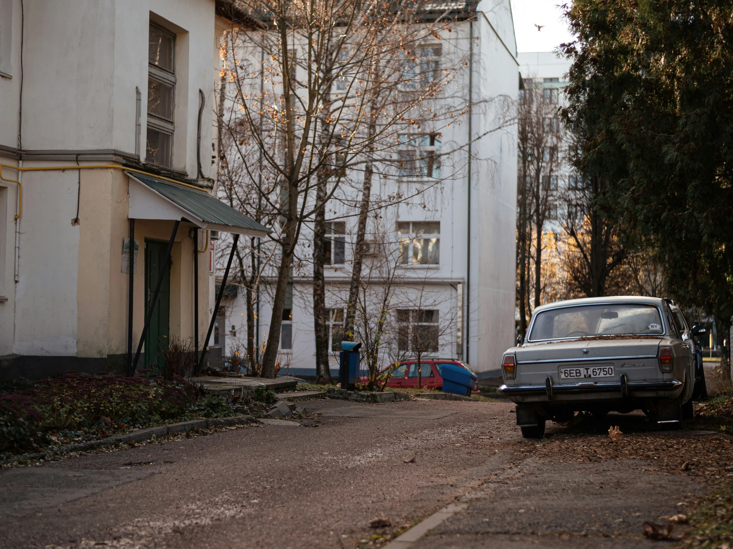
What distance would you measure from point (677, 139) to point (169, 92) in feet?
30.8

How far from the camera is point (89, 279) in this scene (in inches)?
540

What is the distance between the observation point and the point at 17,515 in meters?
6.20

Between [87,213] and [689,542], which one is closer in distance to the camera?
[689,542]

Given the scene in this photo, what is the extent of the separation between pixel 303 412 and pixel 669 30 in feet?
25.5

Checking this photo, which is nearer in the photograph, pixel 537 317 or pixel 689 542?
pixel 689 542

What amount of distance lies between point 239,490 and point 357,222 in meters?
20.6

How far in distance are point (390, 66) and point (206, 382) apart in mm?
11815

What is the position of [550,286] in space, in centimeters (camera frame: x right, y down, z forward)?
(1206, 77, 5759)

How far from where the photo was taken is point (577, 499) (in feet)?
20.8

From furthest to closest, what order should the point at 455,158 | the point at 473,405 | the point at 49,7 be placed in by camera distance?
the point at 455,158
the point at 473,405
the point at 49,7

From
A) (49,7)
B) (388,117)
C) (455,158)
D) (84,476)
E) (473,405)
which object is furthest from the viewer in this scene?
(455,158)

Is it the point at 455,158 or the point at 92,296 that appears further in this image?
the point at 455,158

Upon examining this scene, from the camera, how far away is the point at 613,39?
1431 centimetres

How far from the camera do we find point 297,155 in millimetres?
18840

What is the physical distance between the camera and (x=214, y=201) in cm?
1646

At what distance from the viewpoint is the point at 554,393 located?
1029 cm

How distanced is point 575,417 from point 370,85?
1305 cm

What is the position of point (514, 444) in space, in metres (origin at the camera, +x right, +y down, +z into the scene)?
(1.74, 1.99, 10.32)

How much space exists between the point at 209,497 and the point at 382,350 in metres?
25.6

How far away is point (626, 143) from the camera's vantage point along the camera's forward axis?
1288 centimetres

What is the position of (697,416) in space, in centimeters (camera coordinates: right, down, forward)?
(478, 206, 1274)

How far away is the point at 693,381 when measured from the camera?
11635 millimetres
